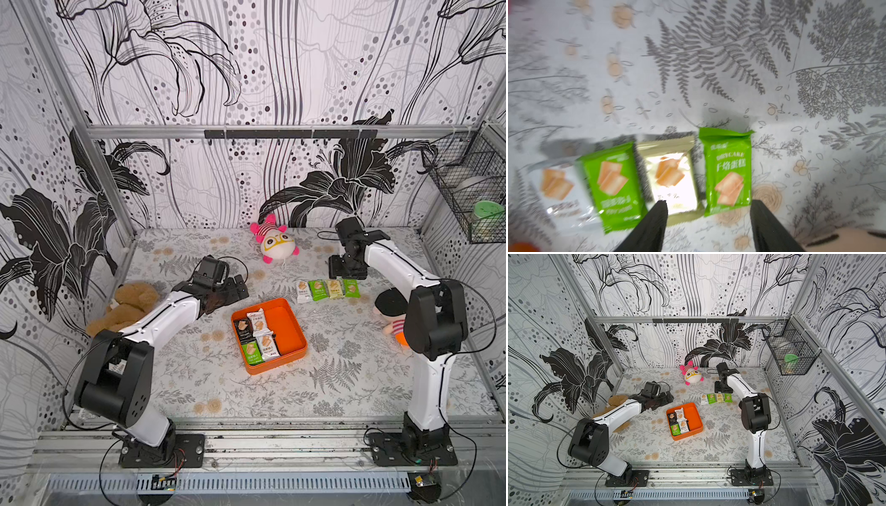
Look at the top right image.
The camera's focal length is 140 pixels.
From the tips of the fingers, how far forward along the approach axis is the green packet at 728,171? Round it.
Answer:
About 4 cm.
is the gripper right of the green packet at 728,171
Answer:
Nope
